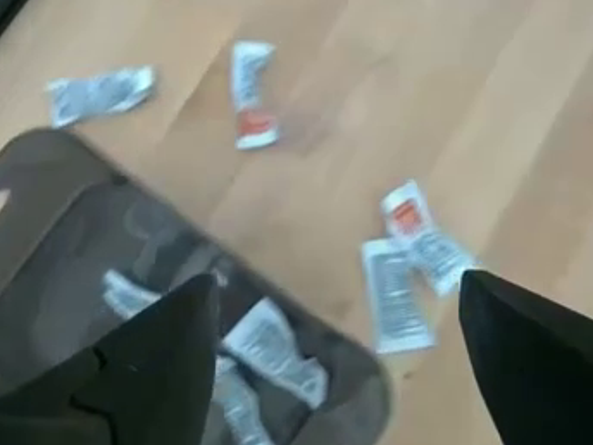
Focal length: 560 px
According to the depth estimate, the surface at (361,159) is 12.5 in from the camera.
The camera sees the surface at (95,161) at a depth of 12.1 in.
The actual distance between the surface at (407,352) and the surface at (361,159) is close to 4.3 in.
